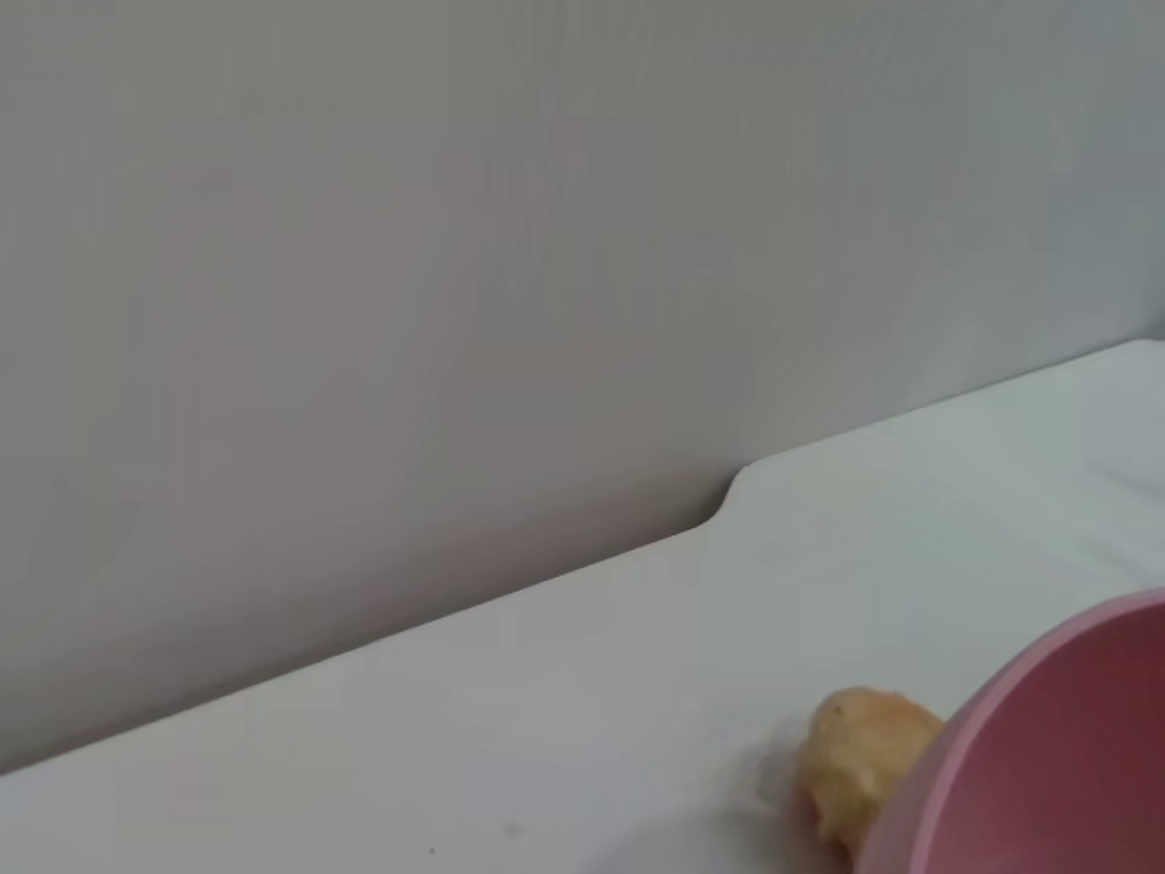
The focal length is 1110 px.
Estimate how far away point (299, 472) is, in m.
0.341
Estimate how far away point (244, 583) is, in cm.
35.5
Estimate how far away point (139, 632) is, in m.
0.341
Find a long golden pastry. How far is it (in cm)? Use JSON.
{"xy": [865, 754], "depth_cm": 32.5}
